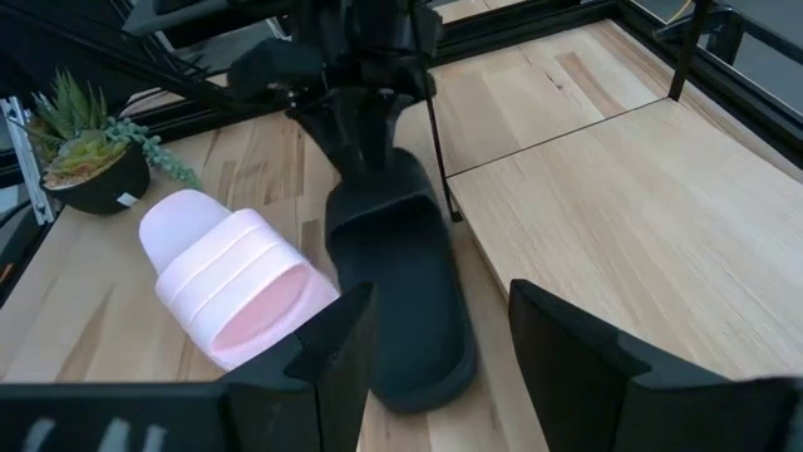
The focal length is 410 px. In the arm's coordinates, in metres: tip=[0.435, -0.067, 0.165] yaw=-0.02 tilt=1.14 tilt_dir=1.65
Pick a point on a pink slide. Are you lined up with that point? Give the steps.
Pink slide: pixel (241, 288)
Where the gripper would land if it went straight down: below the picture
Gap right in the picture ≈ -0.157 m
Gap up in the picture ≈ 0.106 m
Picture right, in the arm's axes = (cos(yaw), sin(yaw)) = (cos(-0.02), sin(-0.02)) = (1.000, -0.020)
Picture up, in the arm's axes = (-sin(yaw), cos(yaw)) = (0.020, 1.000)
Move = gap right × picture right + gap up × picture up = -0.157 × (1.000, -0.020) + 0.106 × (0.020, 1.000) = (-0.155, 0.109) m
New position = tip + move = (0.435, -0.067) + (-0.155, 0.109) = (0.280, 0.042) m
Length of the move = √((-0.155)² + 0.109²) = 0.189 m
Lined up (within 0.02 m)? 0.189 ≥ 0.02, so no
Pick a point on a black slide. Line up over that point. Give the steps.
Black slide: pixel (389, 245)
Where the gripper would land if it went straight down: below the picture
Gap right in the picture ≈ -0.055 m
Gap up in the picture ≈ 0.145 m
Picture right, in the arm's axes = (cos(yaw), sin(yaw)) = (cos(-0.02), sin(-0.02)) = (1.000, -0.020)
Picture up, in the arm's axes = (-sin(yaw), cos(yaw)) = (0.020, 1.000)
Move = gap right × picture right + gap up × picture up = -0.055 × (1.000, -0.020) + 0.145 × (0.020, 1.000) = (-0.052, 0.146) m
New position = tip + move = (0.435, -0.067) + (-0.052, 0.146) = (0.383, 0.079) m
Length of the move = √((-0.052)² + 0.146²) = 0.155 m
Lined up before the move (within 0.02 m)? 0.155 ≥ 0.02, so no
